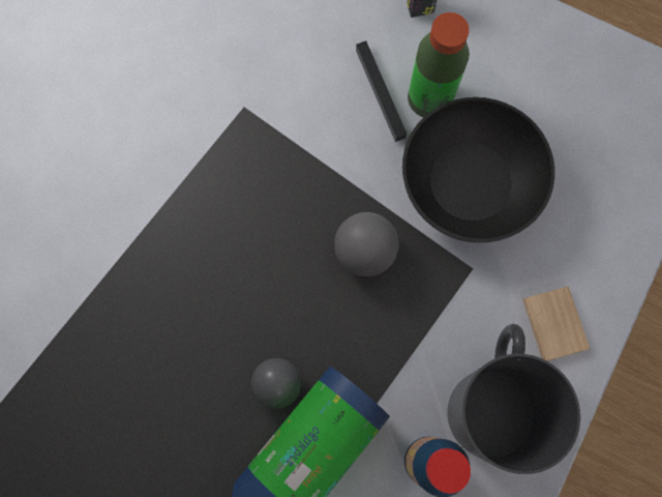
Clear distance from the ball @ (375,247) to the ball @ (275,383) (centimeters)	9.4 cm
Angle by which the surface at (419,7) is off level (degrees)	90°
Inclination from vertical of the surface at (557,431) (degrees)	3°
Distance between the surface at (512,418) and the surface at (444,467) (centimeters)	14.5 cm
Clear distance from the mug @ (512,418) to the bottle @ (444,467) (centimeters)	0.5 cm
